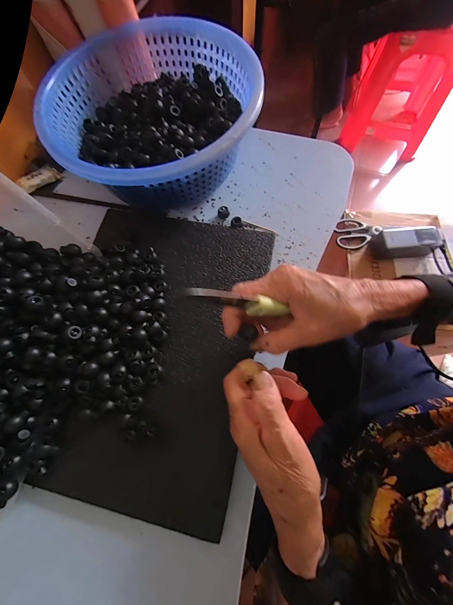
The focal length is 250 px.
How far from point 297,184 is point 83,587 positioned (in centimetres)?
51.8

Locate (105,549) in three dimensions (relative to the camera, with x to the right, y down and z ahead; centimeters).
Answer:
(-11.3, 22.9, 23.1)

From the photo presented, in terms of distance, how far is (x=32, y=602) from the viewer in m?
0.22

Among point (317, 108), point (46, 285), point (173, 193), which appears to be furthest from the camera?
point (317, 108)

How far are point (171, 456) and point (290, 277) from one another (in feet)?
0.69

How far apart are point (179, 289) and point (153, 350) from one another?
0.08 m

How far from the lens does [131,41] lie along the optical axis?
35.7 centimetres

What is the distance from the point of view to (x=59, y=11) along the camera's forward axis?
330 millimetres

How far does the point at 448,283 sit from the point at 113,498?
14.47 inches

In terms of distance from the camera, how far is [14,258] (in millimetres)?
273

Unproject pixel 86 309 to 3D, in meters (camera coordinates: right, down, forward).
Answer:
(-0.153, 0.007, 0.270)

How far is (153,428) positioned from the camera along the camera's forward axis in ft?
0.84

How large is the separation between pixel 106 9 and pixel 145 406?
52.2 cm

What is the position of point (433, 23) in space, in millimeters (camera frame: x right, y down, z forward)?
(1308, -1760, 1568)

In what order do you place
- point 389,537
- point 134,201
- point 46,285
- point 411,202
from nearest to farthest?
point 389,537
point 46,285
point 134,201
point 411,202

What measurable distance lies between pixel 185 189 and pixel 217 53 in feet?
0.69

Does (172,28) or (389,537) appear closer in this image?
(389,537)

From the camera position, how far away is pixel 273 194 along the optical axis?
0.37 m

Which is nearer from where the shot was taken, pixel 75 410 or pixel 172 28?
pixel 75 410

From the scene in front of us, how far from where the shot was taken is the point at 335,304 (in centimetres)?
19.9

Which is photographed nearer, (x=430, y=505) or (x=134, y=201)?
(x=430, y=505)

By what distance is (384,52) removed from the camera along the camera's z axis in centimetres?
112.9

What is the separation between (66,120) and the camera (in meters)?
0.34
